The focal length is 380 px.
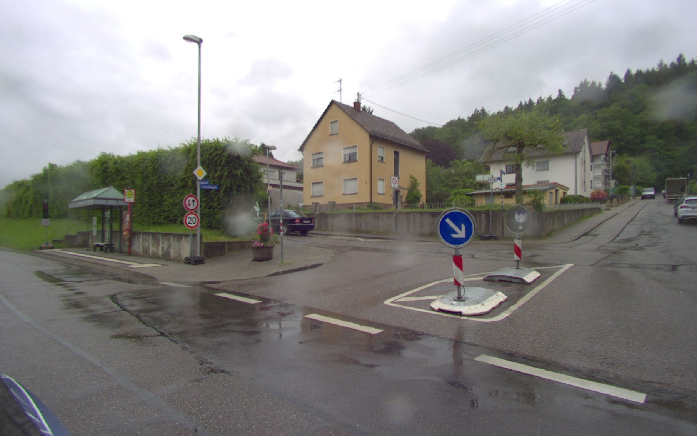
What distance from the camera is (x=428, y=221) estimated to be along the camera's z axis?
65.3 feet

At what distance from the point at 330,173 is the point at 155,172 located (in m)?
17.2

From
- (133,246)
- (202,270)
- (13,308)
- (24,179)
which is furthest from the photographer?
(24,179)

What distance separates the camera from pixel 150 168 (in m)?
20.0

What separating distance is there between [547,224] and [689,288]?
152 inches

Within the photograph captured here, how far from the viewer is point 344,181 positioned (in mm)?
34039

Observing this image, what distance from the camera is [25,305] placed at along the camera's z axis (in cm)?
689

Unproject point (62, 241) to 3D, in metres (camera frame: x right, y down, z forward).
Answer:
(-18.11, 1.41, 23.82)

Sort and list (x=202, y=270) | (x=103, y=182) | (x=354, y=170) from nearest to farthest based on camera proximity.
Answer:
(x=202, y=270)
(x=103, y=182)
(x=354, y=170)

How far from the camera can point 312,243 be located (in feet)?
60.6

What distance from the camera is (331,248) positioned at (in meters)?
16.8

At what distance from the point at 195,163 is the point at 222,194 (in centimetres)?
235

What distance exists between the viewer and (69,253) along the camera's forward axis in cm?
1980

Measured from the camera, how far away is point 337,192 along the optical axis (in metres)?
34.3

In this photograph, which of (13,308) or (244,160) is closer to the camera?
(13,308)

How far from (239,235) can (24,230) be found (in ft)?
97.1

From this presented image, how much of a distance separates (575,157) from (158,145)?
2069 inches

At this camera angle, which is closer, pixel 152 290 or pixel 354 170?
pixel 152 290

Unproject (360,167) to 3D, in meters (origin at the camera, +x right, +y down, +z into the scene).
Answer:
(0.99, -4.21, 32.68)

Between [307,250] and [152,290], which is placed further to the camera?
[152,290]

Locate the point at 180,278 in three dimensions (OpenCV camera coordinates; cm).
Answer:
(-489, 171, 1103)

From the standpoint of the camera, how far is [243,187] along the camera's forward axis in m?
16.1

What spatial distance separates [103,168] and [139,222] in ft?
17.2
